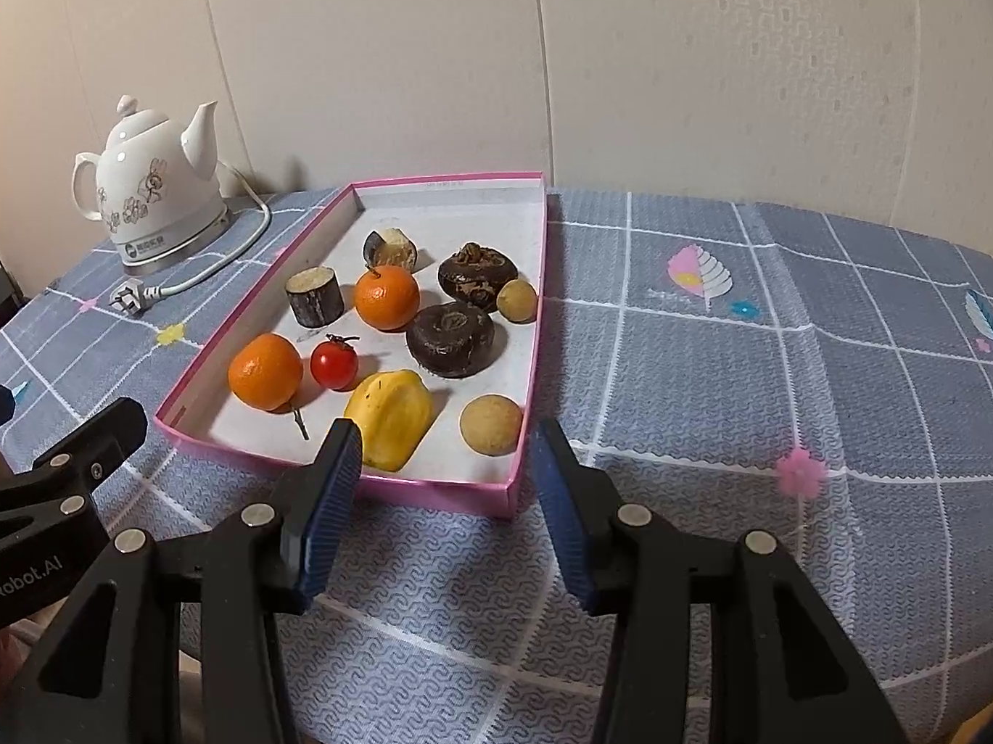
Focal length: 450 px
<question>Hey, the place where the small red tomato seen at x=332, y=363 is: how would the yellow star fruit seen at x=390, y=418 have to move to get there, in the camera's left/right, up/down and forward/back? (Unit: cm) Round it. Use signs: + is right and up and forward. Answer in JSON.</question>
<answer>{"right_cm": -3, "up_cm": 2, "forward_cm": 3}</answer>
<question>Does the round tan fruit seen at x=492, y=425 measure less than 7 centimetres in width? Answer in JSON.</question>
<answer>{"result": true}</answer>
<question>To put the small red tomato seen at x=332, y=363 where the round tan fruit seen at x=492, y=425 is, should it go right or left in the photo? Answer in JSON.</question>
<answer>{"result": "right"}</answer>
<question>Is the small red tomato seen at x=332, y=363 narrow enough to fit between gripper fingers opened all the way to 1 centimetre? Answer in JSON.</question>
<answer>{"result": false}</answer>
